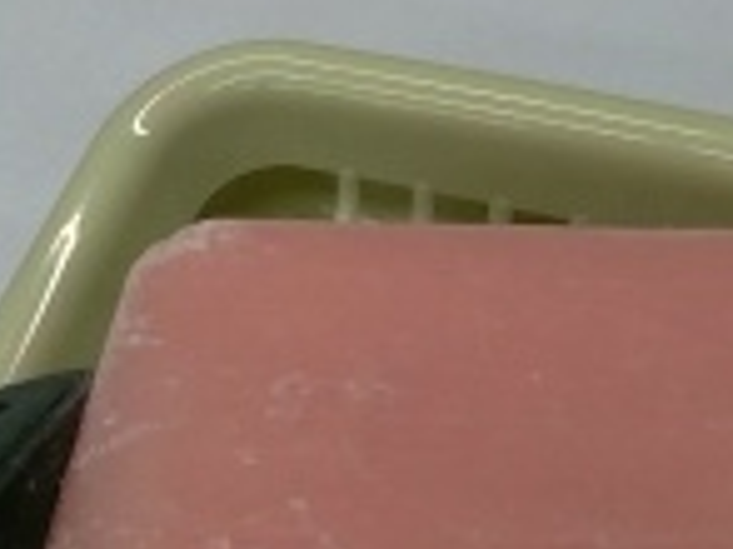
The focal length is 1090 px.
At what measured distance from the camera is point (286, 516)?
0.225ft

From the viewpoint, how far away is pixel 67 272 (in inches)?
4.82

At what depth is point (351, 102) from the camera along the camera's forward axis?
13.0 centimetres

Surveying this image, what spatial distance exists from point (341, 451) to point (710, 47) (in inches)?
4.57

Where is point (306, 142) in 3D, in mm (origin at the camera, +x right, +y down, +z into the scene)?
(-7, -16, 135)

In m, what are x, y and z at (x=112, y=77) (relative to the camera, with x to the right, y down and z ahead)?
(-0.040, -0.031, 0.183)

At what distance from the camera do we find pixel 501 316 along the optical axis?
3.12 inches

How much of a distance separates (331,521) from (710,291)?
0.110ft

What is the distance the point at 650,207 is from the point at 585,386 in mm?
53

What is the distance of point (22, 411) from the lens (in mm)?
86

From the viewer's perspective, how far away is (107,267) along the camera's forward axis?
0.413 ft

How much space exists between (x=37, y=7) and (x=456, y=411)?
0.15 metres

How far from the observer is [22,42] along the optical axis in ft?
0.63

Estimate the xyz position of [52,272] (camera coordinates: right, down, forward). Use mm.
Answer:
(-34, 0, 122)

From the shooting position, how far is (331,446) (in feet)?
0.24

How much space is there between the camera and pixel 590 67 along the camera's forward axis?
166 mm

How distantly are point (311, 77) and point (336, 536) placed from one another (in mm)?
75
